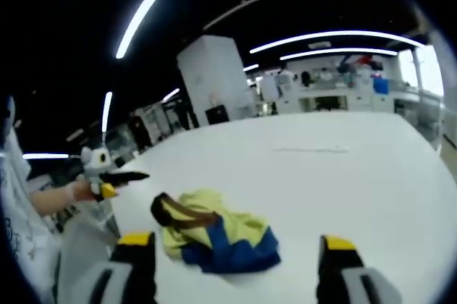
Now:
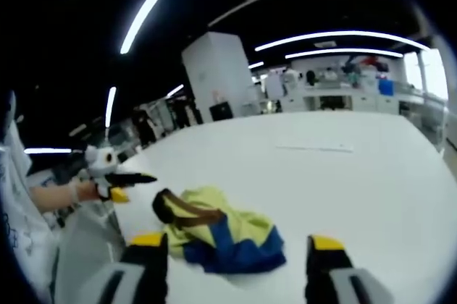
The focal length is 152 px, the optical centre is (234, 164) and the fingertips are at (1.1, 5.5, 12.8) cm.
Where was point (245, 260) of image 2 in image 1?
[241, 260]
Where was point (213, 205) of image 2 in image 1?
[209, 207]
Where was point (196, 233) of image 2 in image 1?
[193, 235]
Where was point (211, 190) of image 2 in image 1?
[208, 193]
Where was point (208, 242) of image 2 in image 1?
[205, 243]
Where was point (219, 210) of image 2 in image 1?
[215, 213]
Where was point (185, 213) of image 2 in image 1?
[182, 216]
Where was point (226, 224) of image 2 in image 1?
[222, 226]
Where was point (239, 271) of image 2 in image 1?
[235, 270]
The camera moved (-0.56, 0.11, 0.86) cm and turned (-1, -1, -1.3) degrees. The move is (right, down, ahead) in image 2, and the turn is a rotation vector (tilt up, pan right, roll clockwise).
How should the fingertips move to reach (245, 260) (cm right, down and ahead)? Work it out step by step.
Match in image 1: (241, 260)
Lens distortion: too large to triangulate
Depth: about 18.2 cm
Right of the camera: about 1.6 cm
Down from the camera: about 13.4 cm
From the fingertips = (right, down, depth) - fingertips = (1.6, 13.4, 18.2) - (1.1, 5.5, 12.8) = (0.5, 7.9, 5.4) cm
Between the fingers? no
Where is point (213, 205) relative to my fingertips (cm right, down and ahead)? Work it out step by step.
Match in image 1: (209, 207)
Lens distortion: small
Corrected for the turn = (209, 207) rotated by (1, 1, 1.3) degrees = (211, 203)
Parallax in x = 211 - 213 = -2 px, too small to triangulate
Depth: about 31.5 cm
Right of the camera: about -4.5 cm
Down from the camera: about 8.8 cm
From the fingertips = (right, down, depth) - fingertips = (-4.5, 8.8, 31.5) - (1.1, 5.5, 12.8) = (-5.6, 3.3, 18.7) cm
Between the fingers? no
